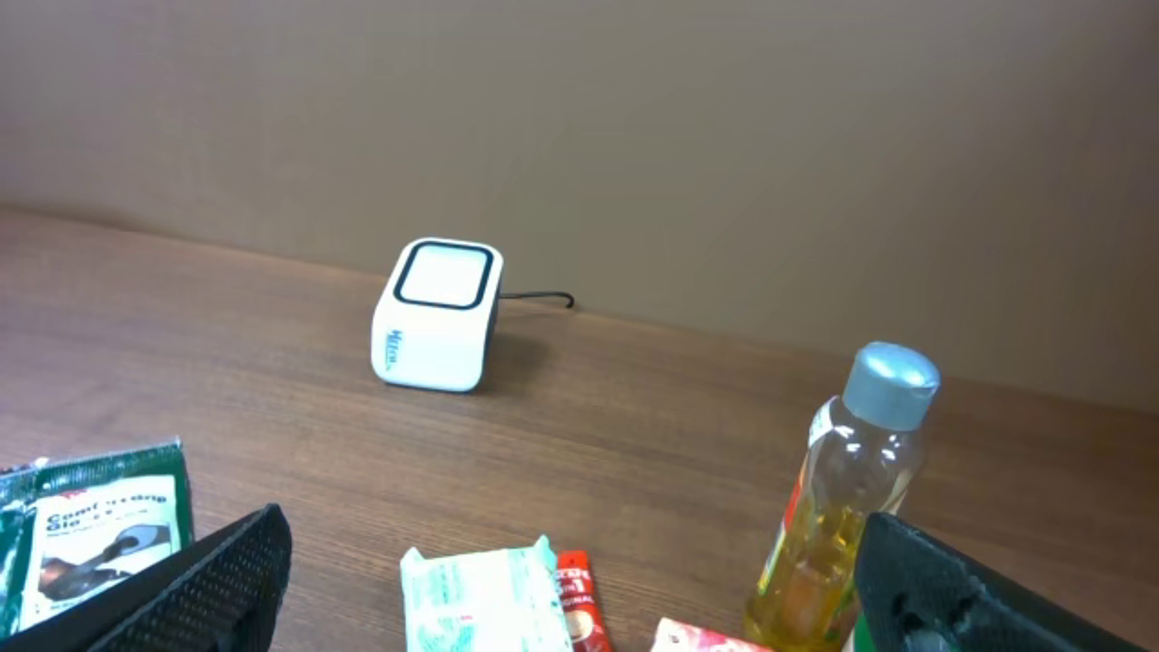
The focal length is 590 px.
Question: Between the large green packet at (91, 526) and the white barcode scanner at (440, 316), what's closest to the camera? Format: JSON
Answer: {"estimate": "large green packet"}

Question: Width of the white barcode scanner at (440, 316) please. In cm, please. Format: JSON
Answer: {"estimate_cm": 9.1}

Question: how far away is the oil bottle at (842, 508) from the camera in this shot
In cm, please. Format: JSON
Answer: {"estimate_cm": 24.0}

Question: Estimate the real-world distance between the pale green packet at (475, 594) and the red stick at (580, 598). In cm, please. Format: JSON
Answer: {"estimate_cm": 6.0}

